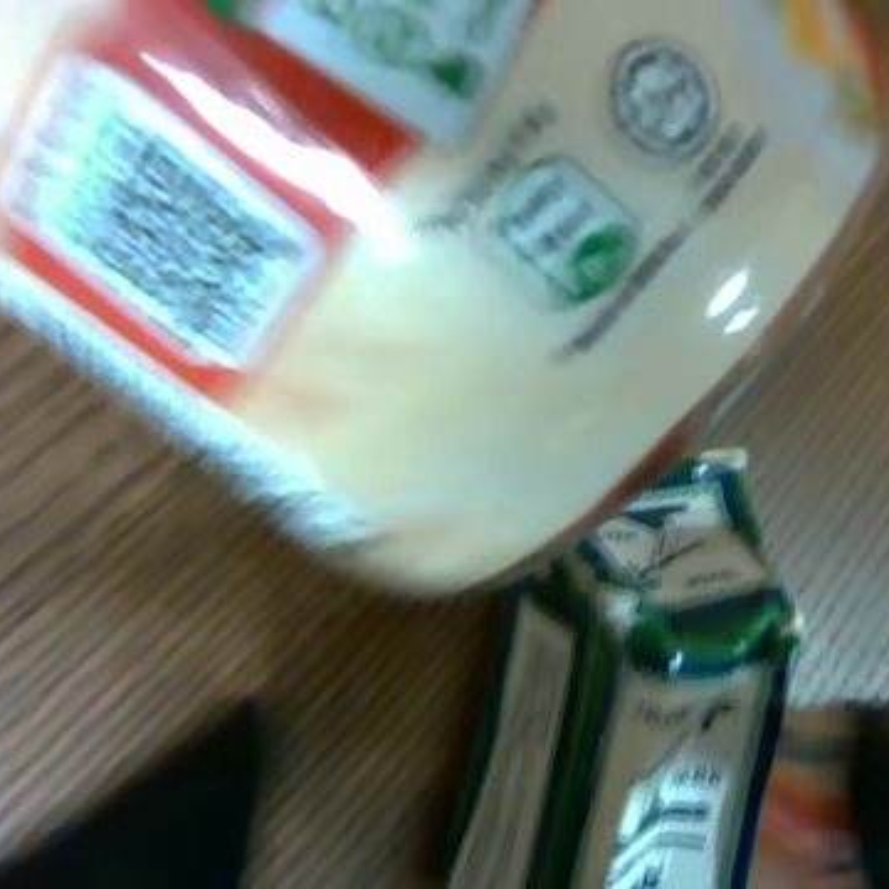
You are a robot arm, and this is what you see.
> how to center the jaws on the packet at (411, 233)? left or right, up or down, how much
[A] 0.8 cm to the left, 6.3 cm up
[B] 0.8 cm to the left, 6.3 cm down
A
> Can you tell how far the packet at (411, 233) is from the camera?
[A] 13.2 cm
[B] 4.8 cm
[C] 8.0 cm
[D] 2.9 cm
B
